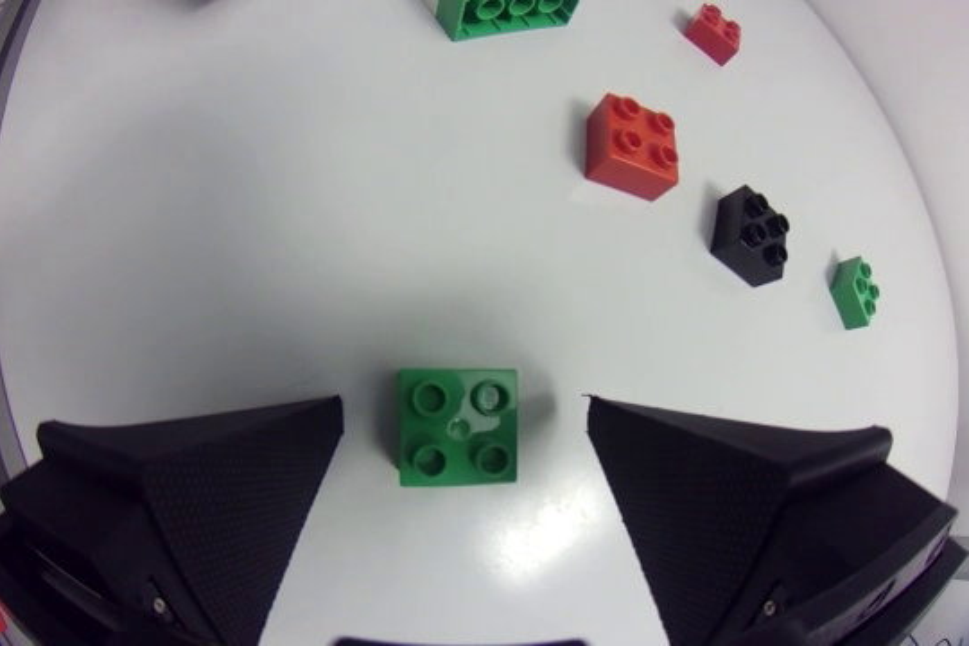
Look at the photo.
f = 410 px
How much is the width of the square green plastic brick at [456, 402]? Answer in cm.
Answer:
3 centimetres
